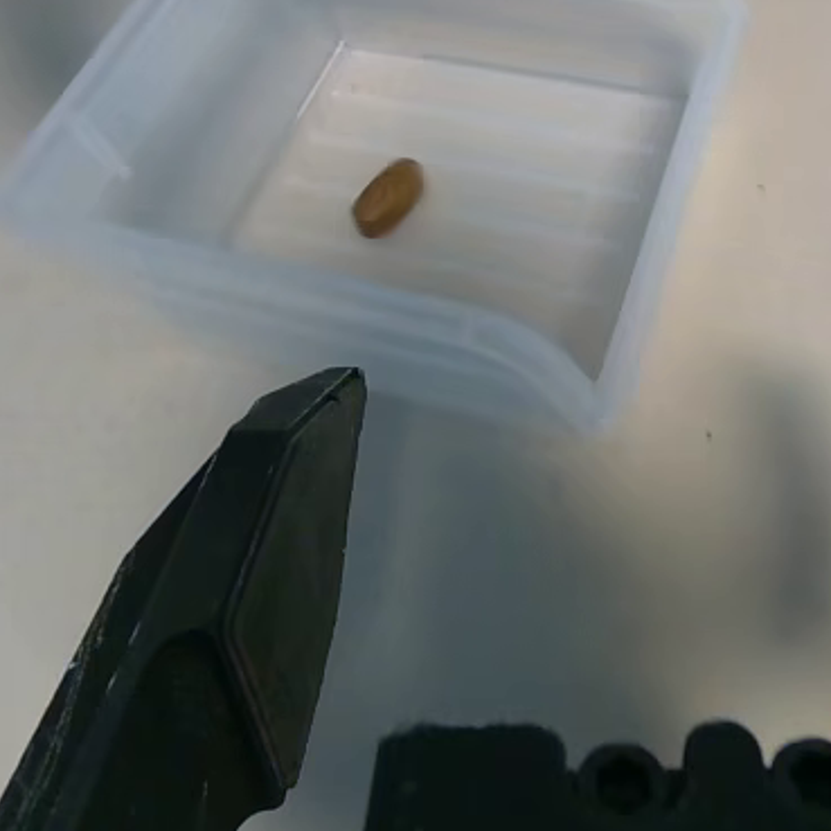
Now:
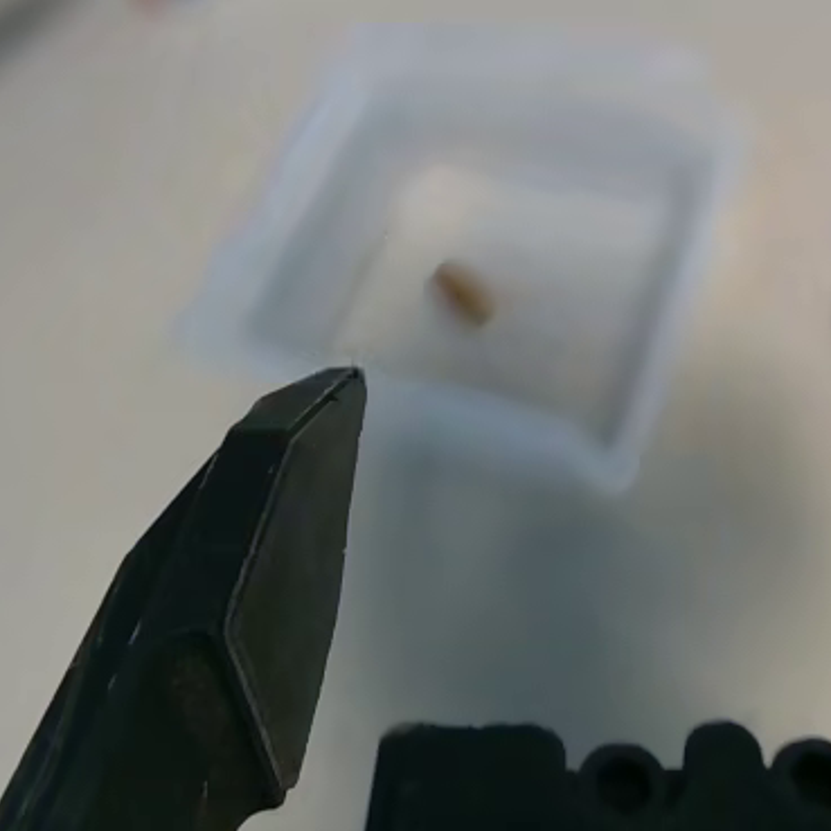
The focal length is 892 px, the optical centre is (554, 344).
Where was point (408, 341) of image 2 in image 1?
[333, 251]
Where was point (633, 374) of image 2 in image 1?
[618, 293]
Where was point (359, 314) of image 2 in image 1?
[269, 217]
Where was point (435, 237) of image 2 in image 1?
[365, 126]
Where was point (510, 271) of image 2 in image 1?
[459, 167]
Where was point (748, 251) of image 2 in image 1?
[754, 146]
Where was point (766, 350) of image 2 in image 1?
[781, 264]
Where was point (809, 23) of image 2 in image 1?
out of view
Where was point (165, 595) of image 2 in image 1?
on the gripper
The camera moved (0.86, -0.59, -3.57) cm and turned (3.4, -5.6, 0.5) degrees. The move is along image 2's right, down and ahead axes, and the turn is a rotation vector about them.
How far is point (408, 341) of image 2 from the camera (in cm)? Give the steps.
Match in image 1: (333, 251)
Lens distortion: small
Without the rotation = (333, 251) rotated by (-3.4, 5.6, -0.5) degrees = (424, 307)
Disparity in y = 307 − 341 = -34 px
Pixels from centre = 307 − 344 = -37 px
Depth = (focal length × move down − pixels from centre × move ahead) ÷ disparity = (892 × (-0.59) − (-37) × (-3.57)) ÷ (-34) = (-526.28 − 132.09) ÷ (-34) = -658.37 ÷ (-34) = 19.4 cm
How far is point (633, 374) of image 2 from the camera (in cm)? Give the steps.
Match in image 1: (618, 293)
Lens distortion: small
Without the rotation = (618, 293) rotated by (-3.4, 5.6, -0.5) degrees = (706, 345)
Disparity in x = 706 − 633 = 73 px
Pixels from centre = 706 − 554 = 152 px
Depth = (focal length × move right − pixels from centre × move ahead) ÷ disparity = (892 × 0.86 − 152 × (-3.57)) ÷ 73 = (767.12 − (-542.64)) ÷ 73 = 1309.76 ÷ 73 = 17.9 cm
